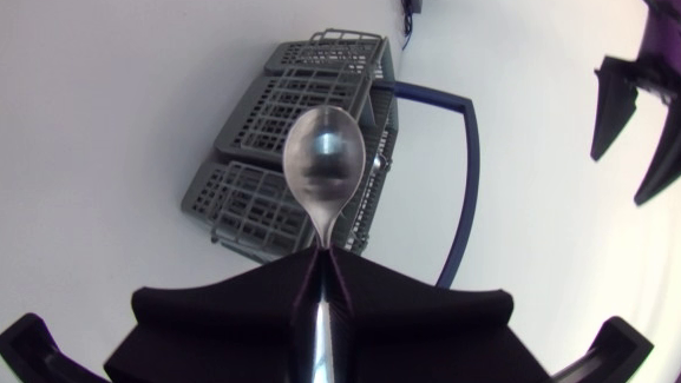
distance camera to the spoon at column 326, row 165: 0.10 meters
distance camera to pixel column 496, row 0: 0.81 meters
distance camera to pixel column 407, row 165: 0.78 meters
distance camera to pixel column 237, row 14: 0.19 meters
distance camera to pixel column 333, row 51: 0.22 meters
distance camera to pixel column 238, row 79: 0.22 meters
